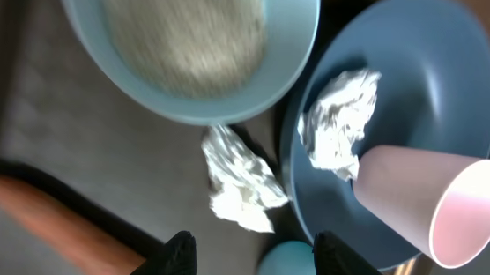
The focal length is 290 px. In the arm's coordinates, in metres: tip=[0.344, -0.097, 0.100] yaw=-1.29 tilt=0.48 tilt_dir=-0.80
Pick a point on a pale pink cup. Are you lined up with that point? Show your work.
Pale pink cup: at (433, 192)
Where the gripper would land: (183, 159)
Error right in the image ≈ 0.134 m
Error up in the image ≈ -0.013 m
Image right, in the arm's axes = (cos(yaw), sin(yaw)) = (cos(-1.29), sin(-1.29)) = (0.277, -0.961)
Image up, in the arm's axes = (-sin(yaw), cos(yaw)) = (0.961, 0.277)
Move = error right × image right + error up × image up = 0.134 × (0.277, -0.961) + (-0.013) × (0.961, 0.277) = (0.025, -0.132) m
Goal = tip + move = (0.344, -0.097) + (0.025, -0.132) = (0.369, -0.229) m
Distance to move = √(0.025² + (-0.132)²) = 0.134 m
Lined up (within 0.02 m)? 0.134 ≥ 0.02, so no
